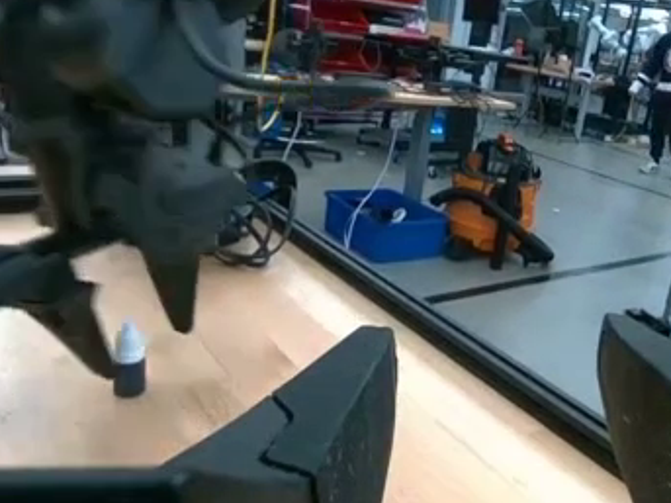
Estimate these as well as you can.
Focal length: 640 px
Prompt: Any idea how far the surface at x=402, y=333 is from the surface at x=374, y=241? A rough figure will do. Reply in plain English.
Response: Roughly 218 cm in a straight line.

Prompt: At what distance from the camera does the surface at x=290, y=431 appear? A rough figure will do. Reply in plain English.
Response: 7 cm or so.

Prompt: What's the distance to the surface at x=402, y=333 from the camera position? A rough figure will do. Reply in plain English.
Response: Close to 51 cm.

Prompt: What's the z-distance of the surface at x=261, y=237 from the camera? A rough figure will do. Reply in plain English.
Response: I'd estimate 63 cm.

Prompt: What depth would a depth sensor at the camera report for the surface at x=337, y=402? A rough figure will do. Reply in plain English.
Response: It's 7 cm away.

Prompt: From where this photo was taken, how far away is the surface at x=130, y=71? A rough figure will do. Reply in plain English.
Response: The camera is 29 cm from the surface at x=130, y=71.

